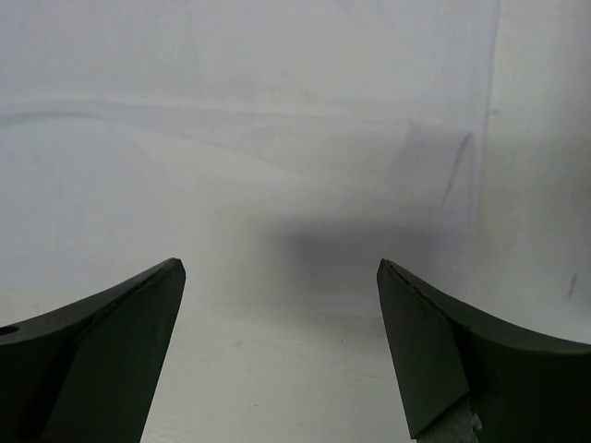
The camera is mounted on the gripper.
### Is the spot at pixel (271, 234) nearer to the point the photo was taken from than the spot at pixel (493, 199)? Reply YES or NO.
NO

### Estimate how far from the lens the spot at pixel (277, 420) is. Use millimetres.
275

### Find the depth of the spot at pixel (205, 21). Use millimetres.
212

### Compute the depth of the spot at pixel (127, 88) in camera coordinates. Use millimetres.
234

